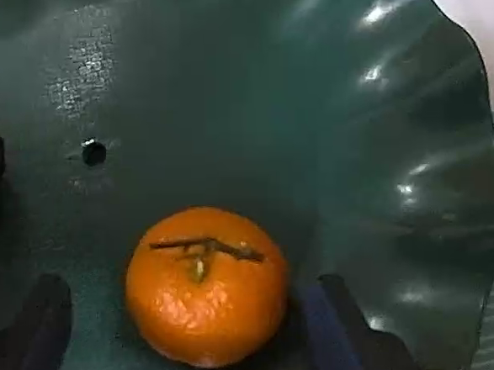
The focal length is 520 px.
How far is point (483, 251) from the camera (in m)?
0.112
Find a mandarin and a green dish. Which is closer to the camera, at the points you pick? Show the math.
Mandarin: pixel (204, 288), depth ≈ 10.9 cm
Green dish: pixel (423, 42), depth ≈ 14.0 cm
Compare the depths: 10.9 < 14.0
Closer: mandarin
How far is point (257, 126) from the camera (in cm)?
15.6
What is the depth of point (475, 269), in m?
0.112
